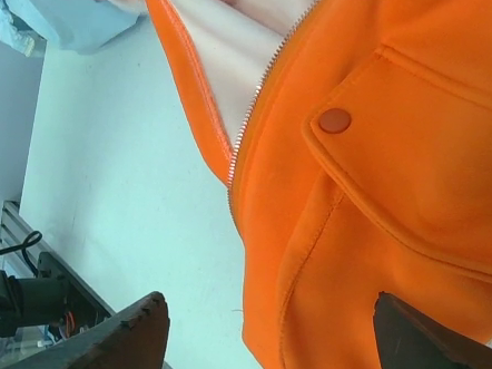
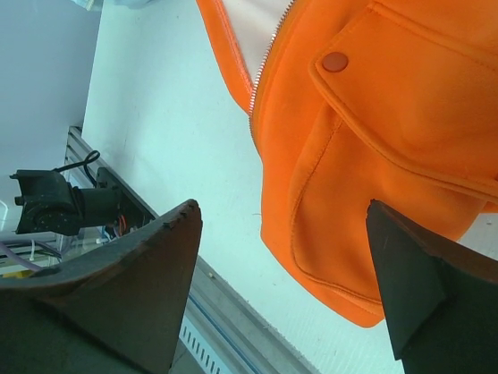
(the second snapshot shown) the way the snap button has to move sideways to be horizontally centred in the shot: left.
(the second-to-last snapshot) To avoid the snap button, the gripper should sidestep left.
